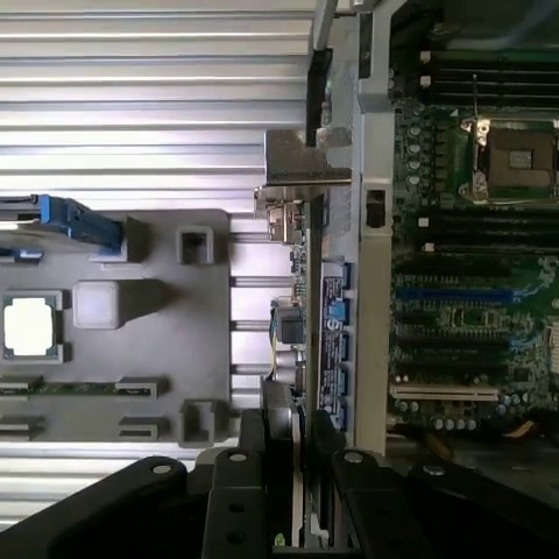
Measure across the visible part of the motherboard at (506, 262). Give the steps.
Real size ≈ 31.3 cm
Endpoints: (506, 54), (506, 429)
Size in the image = 429 - 54 = 375 px
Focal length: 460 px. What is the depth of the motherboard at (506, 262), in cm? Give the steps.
Depth = focal length · real size / size in the image = 460 · 31.3 / 375 = 38.4 cm
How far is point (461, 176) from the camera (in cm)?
38.4
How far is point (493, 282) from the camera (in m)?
0.385
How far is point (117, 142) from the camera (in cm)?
41.5
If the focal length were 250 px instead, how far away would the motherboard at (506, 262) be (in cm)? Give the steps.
Depth = focal length · real size / size in the image = 250 · 31.3 / 375 = 20.9 cm
